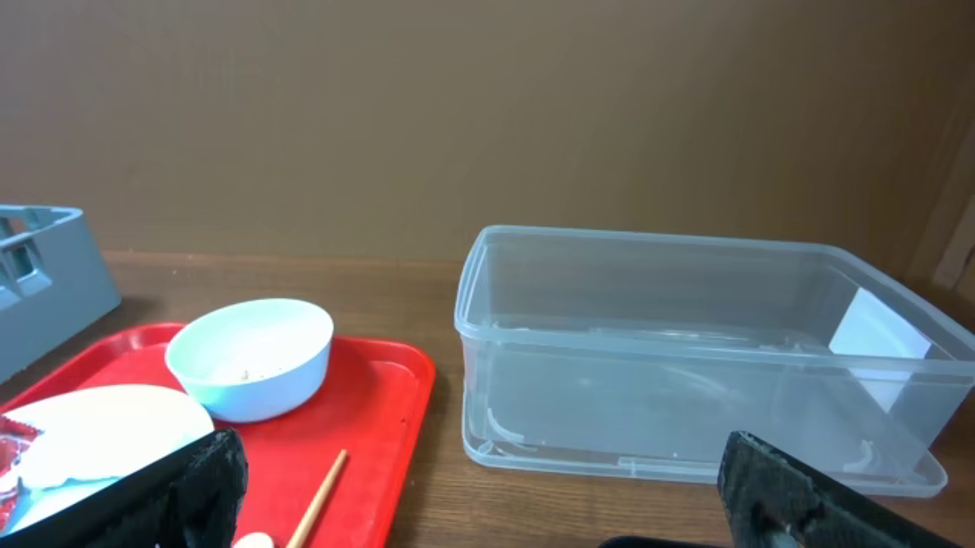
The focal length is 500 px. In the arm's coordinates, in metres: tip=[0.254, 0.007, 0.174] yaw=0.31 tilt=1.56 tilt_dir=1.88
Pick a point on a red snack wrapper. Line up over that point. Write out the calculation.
Red snack wrapper: at (25, 434)
Going straight down, the gripper lands: below the picture
Offset right in the picture ≈ -0.301 m
Offset up in the picture ≈ 0.175 m
Picture right, in the arm's axes = (cos(yaw), sin(yaw)) = (cos(0.31), sin(0.31)) = (0.952, 0.305)
Picture up, in the arm's axes = (-sin(yaw), cos(yaw)) = (-0.305, 0.952)
Move = offset right × picture right + offset up × picture up = -0.301 × (0.952, 0.305) + 0.175 × (-0.305, 0.952) = (-0.340, 0.075) m
New position = tip + move = (0.254, 0.007) + (-0.340, 0.075) = (-0.086, 0.082) m
Distance to move = √((-0.340)² + 0.075²) = 0.348 m
Lined up already (within 0.02 m)? 0.348 ≥ 0.02, so no
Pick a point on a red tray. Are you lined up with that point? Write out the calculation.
Red tray: at (360, 417)
Going straight down, the gripper lands: below the picture
Offset right in the picture ≈ -0.089 m
Offset up in the picture ≈ 0.214 m
Picture right, in the arm's axes = (cos(yaw), sin(yaw)) = (cos(0.31), sin(0.31)) = (0.952, 0.305)
Picture up, in the arm's axes = (-sin(yaw), cos(yaw)) = (-0.305, 0.952)
Move = offset right × picture right + offset up × picture up = -0.089 × (0.952, 0.305) + 0.214 × (-0.305, 0.952) = (-0.150, 0.177) m
New position = tip + move = (0.254, 0.007) + (-0.150, 0.177) = (0.104, 0.184) m
Distance to move = √((-0.150)² + 0.177²) = 0.232 m
Lined up (within 0.02 m)? 0.232 ≥ 0.02, so no
